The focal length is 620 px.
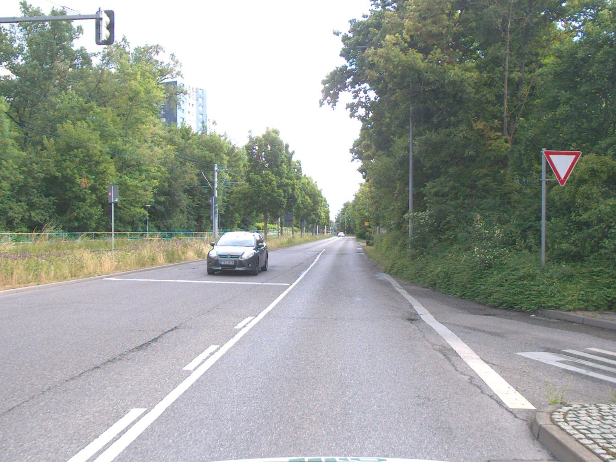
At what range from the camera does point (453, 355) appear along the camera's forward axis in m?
8.18

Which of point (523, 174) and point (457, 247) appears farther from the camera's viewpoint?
point (523, 174)

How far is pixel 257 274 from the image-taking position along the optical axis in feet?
71.7

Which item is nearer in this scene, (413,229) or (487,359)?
(487,359)

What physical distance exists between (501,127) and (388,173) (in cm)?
1028

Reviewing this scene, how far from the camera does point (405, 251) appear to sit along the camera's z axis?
973 inches

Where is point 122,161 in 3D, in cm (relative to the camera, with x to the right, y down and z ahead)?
(-1762, -632, 5884)

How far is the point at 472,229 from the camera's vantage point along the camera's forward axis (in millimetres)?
16102

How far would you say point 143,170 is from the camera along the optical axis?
60105 millimetres

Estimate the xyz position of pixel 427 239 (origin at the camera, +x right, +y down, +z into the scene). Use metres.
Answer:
(4.04, 0.28, 21.15)

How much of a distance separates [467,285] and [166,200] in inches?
2379

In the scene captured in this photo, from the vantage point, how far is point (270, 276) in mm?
22060

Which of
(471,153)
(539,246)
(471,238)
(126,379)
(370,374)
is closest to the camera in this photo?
(126,379)

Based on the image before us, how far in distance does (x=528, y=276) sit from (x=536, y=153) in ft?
13.5

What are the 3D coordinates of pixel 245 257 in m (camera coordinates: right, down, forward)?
(-2.17, 0.87, 21.50)

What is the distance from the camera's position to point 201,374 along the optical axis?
22.3ft

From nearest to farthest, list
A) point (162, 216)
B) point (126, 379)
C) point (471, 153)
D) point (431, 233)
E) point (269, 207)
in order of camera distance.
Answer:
point (126, 379)
point (471, 153)
point (431, 233)
point (269, 207)
point (162, 216)

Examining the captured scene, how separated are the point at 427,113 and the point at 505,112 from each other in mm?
4837

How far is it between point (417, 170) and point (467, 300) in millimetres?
10472

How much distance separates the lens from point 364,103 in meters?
25.7

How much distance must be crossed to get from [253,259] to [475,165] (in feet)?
26.4

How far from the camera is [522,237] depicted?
52.5ft

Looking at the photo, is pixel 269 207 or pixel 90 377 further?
pixel 269 207
